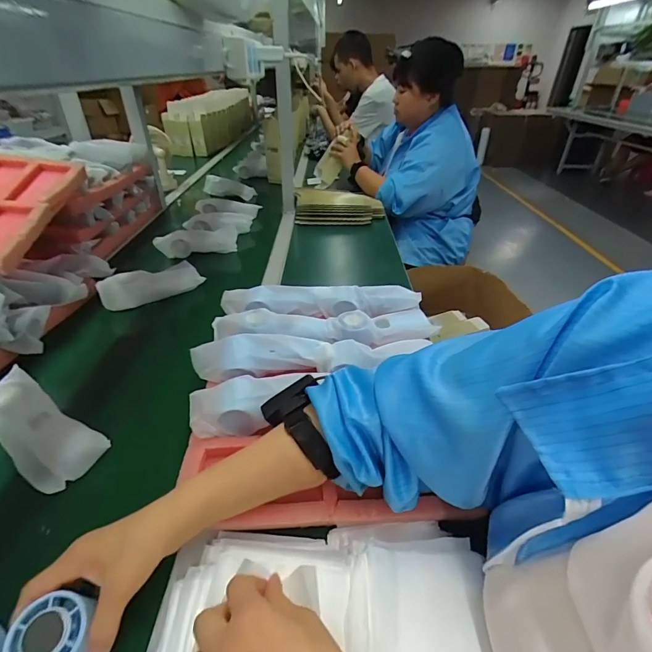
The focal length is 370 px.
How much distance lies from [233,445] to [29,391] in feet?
0.970

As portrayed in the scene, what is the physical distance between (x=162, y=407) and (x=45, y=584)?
0.676m

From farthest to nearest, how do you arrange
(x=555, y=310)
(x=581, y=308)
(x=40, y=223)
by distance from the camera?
(x=40, y=223)
(x=555, y=310)
(x=581, y=308)

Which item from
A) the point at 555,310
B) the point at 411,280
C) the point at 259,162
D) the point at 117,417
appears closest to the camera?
the point at 555,310

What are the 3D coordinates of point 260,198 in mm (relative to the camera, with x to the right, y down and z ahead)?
(-251, -486, 1402)

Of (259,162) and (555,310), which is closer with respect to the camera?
(555,310)

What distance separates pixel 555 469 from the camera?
0.205m

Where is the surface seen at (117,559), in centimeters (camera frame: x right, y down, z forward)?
(-16.9, 18.9, 29.9)

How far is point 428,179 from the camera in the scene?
1.259 metres

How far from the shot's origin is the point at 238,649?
0.766 ft

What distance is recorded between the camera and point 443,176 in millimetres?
1285

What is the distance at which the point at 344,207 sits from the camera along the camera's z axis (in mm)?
1147

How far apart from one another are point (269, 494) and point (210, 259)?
746 millimetres

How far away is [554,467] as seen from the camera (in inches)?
8.11

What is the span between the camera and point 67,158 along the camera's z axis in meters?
0.938

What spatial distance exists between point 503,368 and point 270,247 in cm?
105.3

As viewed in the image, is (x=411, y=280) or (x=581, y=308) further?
(x=411, y=280)

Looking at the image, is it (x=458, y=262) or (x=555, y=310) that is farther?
(x=458, y=262)

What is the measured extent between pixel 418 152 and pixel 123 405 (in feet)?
3.970

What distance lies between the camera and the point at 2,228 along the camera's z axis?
630 millimetres

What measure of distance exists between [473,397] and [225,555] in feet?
0.860

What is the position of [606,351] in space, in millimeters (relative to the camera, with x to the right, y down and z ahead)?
(159, 14, 209)

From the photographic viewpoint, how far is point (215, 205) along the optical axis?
1.100m
